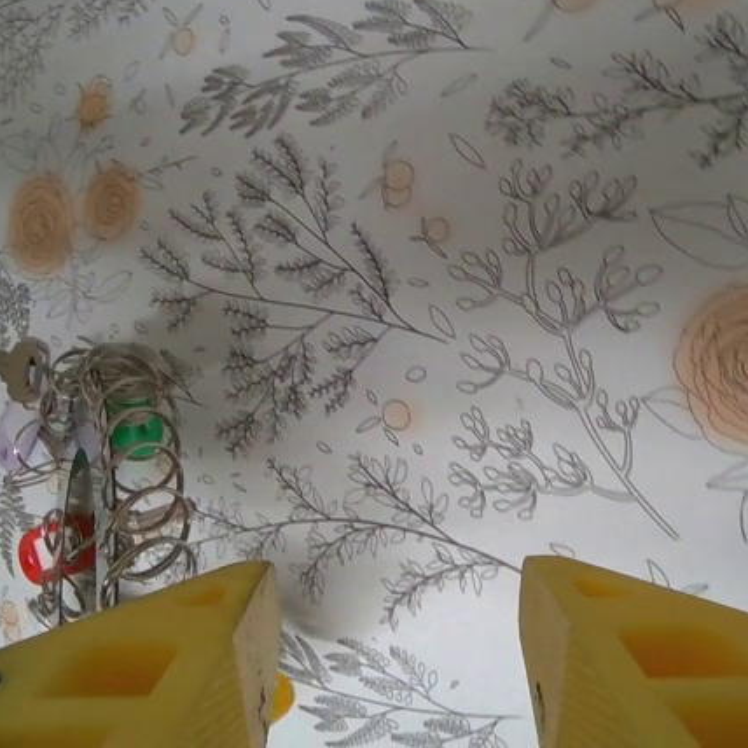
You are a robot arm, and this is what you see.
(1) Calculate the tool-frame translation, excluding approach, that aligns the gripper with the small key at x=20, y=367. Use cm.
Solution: 15.3 to the left; 6.2 down
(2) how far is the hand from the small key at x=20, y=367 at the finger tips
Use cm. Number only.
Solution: 24.4
